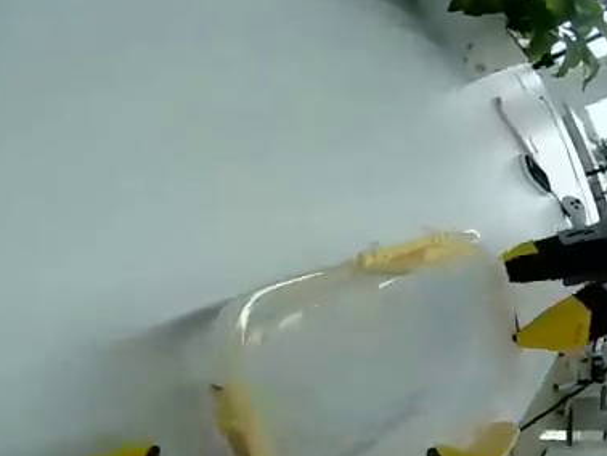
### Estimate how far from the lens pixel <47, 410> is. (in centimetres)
It's 10 cm away.

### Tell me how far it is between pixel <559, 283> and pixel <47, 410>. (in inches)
25 in

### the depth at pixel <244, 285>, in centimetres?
The camera is 18 cm from pixel <244, 285>.

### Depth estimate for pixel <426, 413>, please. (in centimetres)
I'd say 21 cm.

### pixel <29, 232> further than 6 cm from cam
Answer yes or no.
Yes

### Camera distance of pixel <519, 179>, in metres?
The camera is 0.46 m from pixel <519, 179>.

